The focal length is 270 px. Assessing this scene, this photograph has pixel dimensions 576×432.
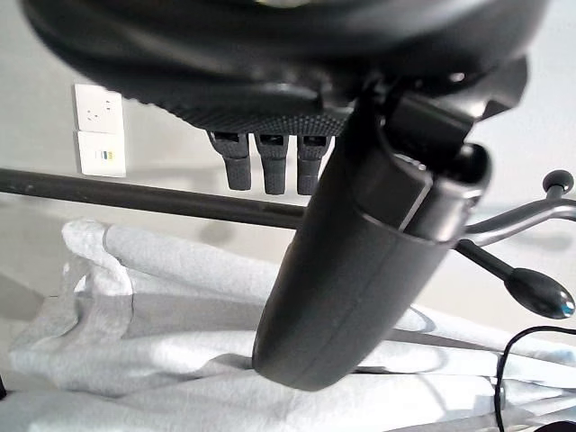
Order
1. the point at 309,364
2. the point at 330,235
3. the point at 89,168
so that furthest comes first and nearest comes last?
1. the point at 89,168
2. the point at 309,364
3. the point at 330,235

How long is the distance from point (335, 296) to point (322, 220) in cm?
2.2

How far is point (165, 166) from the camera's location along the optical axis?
0.518m

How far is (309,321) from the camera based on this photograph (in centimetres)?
8.5

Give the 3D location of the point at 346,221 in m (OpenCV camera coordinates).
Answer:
(0.011, -0.001, 0.065)

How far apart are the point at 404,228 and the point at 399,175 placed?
0.040 ft

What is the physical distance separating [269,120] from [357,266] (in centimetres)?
4.3

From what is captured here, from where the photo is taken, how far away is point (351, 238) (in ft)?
0.217

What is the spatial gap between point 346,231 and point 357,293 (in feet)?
0.062

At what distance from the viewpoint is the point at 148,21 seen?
4.5 centimetres

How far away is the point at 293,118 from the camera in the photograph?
0.218ft

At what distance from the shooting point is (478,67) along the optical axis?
51 millimetres

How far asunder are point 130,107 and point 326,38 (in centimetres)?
56.9

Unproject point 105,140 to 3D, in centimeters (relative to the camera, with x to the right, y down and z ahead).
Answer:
(-35.5, -15.6, 49.7)

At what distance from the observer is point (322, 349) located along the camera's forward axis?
8.9 cm

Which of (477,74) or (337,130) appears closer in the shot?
(477,74)

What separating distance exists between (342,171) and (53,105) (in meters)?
0.635

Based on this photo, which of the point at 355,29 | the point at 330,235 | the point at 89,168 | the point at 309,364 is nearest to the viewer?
the point at 355,29

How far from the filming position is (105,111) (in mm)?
483

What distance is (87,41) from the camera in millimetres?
47

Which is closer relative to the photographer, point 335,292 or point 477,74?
point 477,74

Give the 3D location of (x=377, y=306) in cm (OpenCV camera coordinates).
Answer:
(2.1, 2.2, 7.6)
